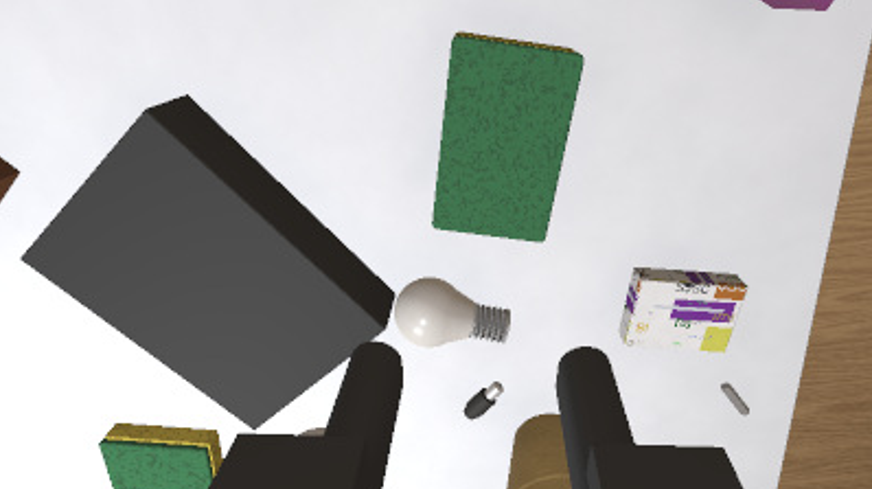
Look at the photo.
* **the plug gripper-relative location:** 2 millimeters right, 216 millimeters down, 229 millimeters forward
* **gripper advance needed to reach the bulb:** 203 millimeters
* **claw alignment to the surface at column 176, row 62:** 189 millimeters left, 31 millimeters up
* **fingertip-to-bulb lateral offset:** 24 millimeters left
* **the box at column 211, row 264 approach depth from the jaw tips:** 195 millimeters
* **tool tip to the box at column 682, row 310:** 297 millimeters
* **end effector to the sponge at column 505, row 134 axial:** 213 millimeters
